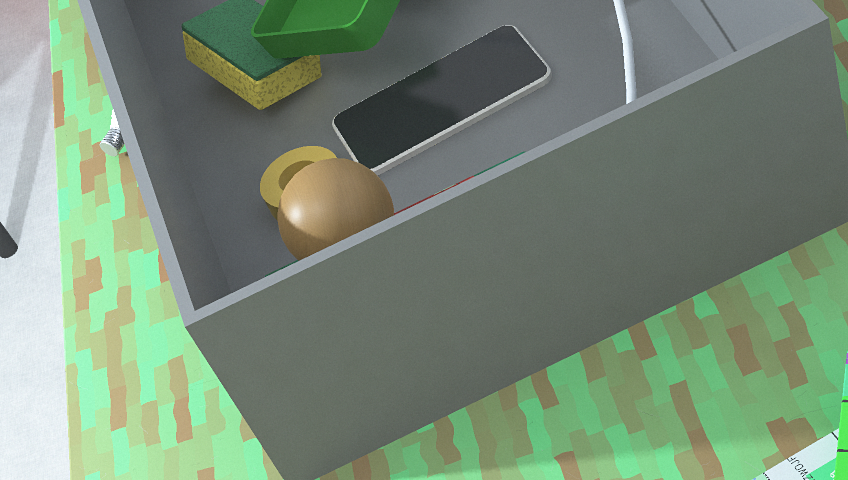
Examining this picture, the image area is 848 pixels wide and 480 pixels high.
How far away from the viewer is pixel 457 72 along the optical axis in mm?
1234

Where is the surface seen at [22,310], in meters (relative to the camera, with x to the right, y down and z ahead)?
(-0.538, 0.094, 2.209)

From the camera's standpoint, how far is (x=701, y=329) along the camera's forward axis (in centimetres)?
102.5

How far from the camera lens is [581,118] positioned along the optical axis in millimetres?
1175

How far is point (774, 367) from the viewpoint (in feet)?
3.248

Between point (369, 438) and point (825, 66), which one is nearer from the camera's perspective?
point (825, 66)

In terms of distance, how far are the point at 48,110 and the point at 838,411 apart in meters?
1.752

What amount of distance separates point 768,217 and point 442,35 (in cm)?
36.0

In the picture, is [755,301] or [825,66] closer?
[825,66]

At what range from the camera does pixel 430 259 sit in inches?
37.22

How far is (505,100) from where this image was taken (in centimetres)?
120.1

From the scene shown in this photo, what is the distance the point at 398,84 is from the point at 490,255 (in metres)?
0.318

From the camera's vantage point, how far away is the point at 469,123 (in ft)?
3.938

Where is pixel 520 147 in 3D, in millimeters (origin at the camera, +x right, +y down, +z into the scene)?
(69, -66, 1174)

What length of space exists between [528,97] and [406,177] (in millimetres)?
108

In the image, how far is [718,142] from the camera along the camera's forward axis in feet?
3.154

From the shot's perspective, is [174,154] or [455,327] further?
[174,154]

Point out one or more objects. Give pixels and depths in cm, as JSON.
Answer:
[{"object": "phone", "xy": [441, 99], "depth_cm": 122.0}, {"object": "ball", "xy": [330, 205], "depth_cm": 98.4}]
